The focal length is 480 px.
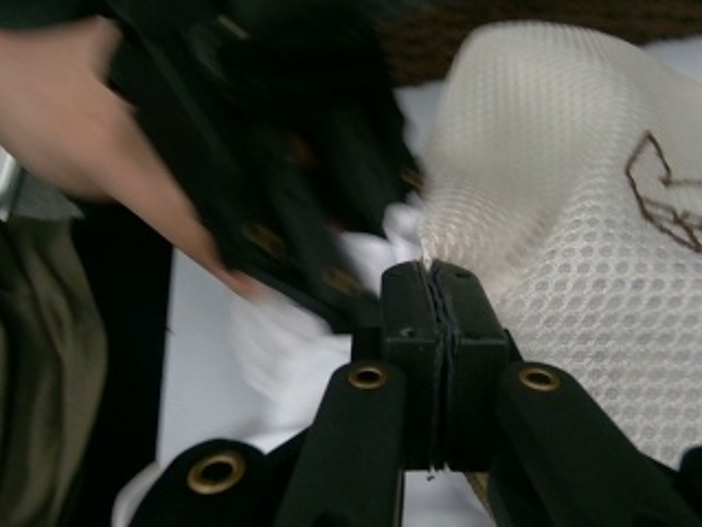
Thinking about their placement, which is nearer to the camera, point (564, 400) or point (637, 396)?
point (564, 400)

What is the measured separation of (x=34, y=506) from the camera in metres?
0.315

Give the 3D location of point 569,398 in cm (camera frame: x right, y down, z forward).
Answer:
(3.0, 1.8, 6.3)

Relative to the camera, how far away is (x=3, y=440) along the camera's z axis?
32.0 cm

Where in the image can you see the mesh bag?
(657, 220)

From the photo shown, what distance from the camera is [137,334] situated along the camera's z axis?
0.374 meters

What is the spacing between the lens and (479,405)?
0.076 m

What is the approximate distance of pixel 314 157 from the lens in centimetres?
15.7

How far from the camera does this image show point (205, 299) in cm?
28.2

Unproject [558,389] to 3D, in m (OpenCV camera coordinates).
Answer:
(0.029, 0.018, 0.065)

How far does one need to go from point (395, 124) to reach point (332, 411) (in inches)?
4.63

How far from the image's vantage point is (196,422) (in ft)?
0.823

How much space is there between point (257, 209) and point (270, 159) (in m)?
0.016

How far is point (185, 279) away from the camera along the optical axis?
28.8 centimetres

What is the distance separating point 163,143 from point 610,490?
5.03 inches

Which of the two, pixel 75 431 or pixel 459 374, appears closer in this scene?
pixel 459 374

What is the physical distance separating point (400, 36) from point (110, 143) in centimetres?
19.6

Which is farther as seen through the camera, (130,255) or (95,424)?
(130,255)
